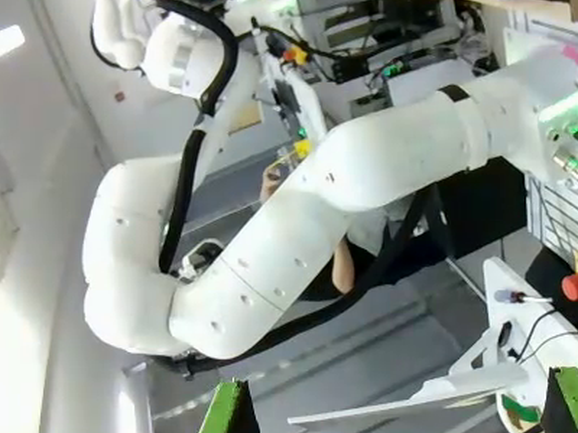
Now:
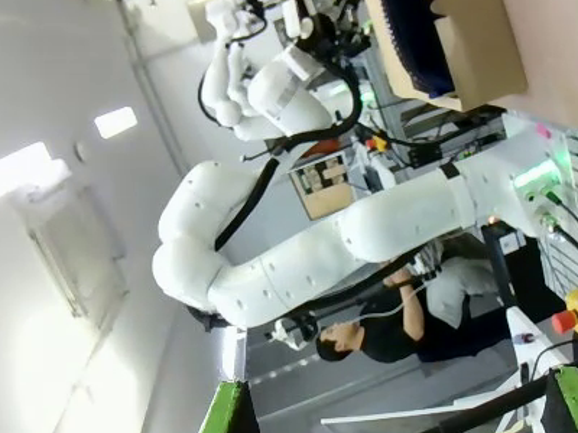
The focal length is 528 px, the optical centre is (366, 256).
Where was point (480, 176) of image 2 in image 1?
[497, 106]
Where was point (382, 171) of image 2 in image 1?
[299, 85]
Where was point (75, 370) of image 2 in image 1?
out of view
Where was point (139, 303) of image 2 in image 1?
[30, 239]
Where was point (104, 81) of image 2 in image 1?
out of view
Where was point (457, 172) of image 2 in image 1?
[466, 98]
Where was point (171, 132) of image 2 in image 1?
[61, 49]
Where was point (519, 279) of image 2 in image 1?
[452, 207]
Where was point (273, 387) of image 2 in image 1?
hidden
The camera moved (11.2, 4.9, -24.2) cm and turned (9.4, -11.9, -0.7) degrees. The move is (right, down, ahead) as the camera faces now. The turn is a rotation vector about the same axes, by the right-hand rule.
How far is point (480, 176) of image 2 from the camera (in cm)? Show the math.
Match in image 1: (497, 106)
Lens distortion: too large to triangulate
Depth by eye ≈ 86.9 cm
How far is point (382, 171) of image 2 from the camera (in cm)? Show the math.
Match in image 1: (299, 85)
Lens distortion: too large to triangulate
Depth by eye ≈ 260.0 cm
